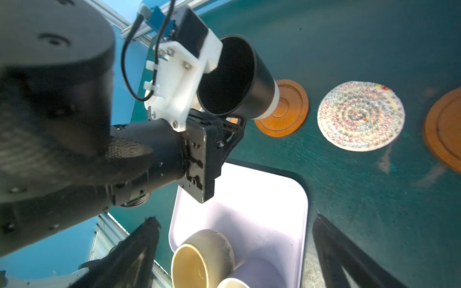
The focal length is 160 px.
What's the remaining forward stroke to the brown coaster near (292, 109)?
23 cm.
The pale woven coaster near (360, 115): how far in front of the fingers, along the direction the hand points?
17 cm.
